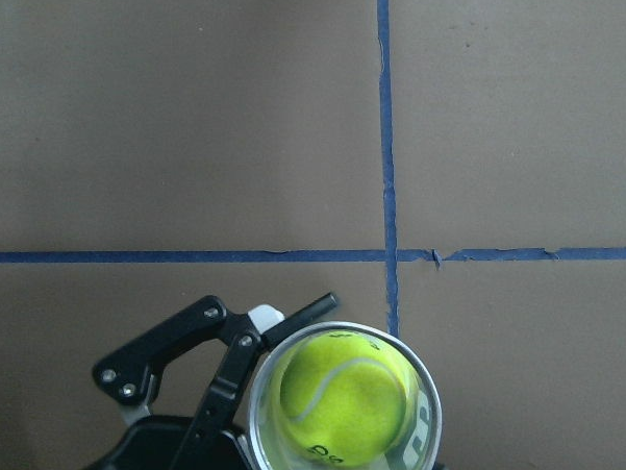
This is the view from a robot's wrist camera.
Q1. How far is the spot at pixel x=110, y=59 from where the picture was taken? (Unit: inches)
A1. 17.7 in.

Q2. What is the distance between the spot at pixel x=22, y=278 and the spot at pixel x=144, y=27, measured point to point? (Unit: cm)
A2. 25.5 cm.

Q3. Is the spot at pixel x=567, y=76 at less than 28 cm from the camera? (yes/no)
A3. No.

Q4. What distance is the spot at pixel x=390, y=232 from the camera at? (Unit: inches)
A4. 16.0 in.

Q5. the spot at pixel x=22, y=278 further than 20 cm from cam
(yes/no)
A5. Yes.

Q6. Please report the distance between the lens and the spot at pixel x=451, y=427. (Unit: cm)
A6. 38.1 cm.

